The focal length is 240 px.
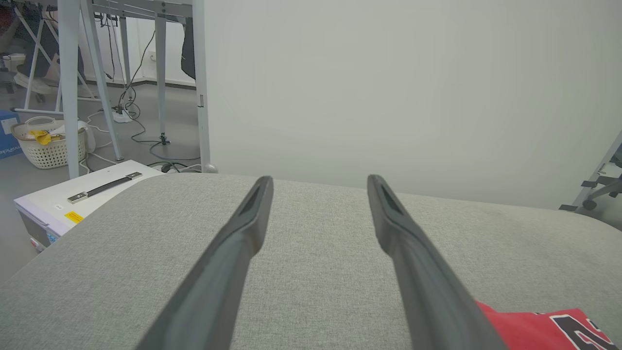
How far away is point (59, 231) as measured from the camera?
1.558ft

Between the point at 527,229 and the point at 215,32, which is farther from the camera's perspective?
the point at 215,32

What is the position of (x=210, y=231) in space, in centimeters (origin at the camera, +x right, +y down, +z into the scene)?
(-12.6, 8.1, 29.9)

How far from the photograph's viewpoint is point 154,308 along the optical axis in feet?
0.676

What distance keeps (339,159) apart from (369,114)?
0.142 metres

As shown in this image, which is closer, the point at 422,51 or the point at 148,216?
the point at 148,216

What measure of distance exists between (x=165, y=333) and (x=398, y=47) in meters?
0.606

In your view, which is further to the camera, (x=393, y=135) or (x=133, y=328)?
(x=393, y=135)

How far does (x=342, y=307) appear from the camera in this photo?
229 mm

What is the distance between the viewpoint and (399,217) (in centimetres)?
8.3

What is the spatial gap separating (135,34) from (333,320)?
283.7 centimetres

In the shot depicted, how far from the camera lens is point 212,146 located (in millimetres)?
662

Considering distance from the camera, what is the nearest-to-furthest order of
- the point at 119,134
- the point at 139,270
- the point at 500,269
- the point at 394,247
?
1. the point at 394,247
2. the point at 139,270
3. the point at 500,269
4. the point at 119,134

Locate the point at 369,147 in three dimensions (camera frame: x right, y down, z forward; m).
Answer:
(0.158, -0.052, 0.628)

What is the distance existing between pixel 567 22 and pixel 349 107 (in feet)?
1.652

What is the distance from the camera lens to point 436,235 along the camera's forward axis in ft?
1.135

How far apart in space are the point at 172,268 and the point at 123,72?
232.2 centimetres

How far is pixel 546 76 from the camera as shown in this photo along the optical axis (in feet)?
1.708

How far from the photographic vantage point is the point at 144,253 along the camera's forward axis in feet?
0.847

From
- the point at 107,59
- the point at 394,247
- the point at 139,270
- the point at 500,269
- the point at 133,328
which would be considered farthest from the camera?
the point at 107,59

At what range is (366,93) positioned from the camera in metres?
0.569

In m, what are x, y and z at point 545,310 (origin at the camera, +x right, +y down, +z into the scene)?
(0.265, 0.162, 0.248)

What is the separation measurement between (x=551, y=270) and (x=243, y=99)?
65.9 centimetres
